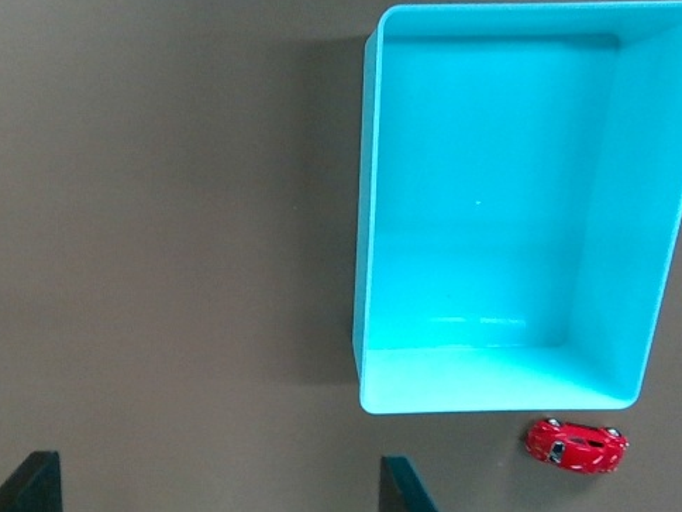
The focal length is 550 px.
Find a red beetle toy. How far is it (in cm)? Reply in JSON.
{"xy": [575, 446], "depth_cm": 56.1}
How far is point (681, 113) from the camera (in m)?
0.42
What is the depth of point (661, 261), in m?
0.44
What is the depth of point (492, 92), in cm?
48.3
